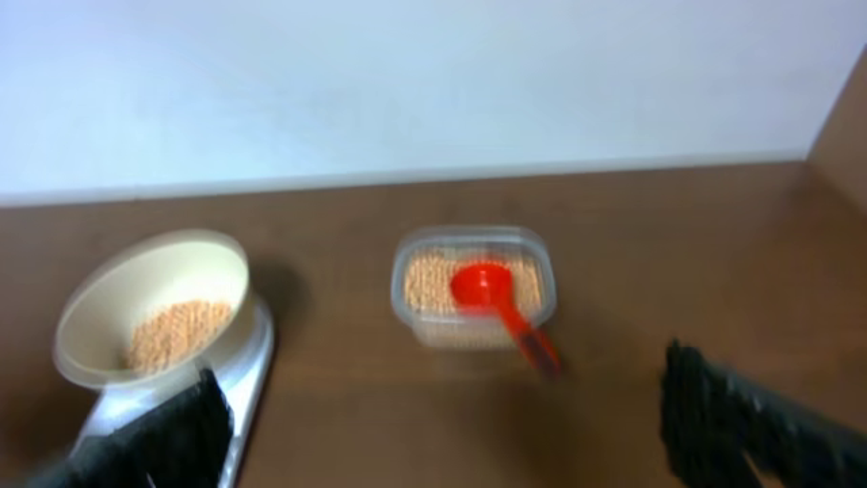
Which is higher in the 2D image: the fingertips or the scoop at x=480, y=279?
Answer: The scoop at x=480, y=279 is higher in the 2D image.
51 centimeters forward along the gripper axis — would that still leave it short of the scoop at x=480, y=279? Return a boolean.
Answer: false
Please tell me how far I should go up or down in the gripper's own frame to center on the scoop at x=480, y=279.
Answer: Go 15.0 centimeters down.
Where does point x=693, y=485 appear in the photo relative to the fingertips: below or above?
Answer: Point x=693, y=485 appears below the fingertips in the photo.
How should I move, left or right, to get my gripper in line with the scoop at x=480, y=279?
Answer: Right, no doubt.
